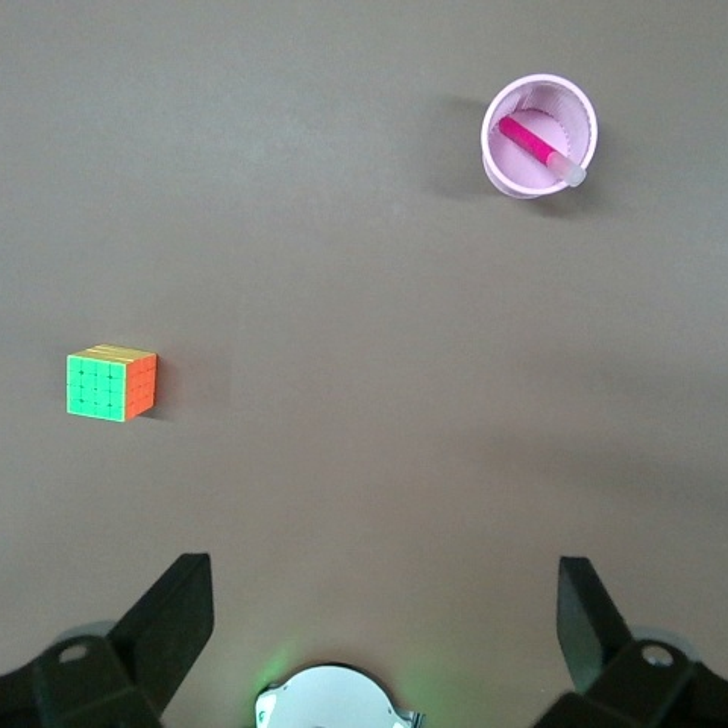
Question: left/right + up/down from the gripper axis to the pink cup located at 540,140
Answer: right: 108 millimeters, up: 226 millimeters

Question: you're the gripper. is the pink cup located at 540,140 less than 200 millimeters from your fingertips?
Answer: no

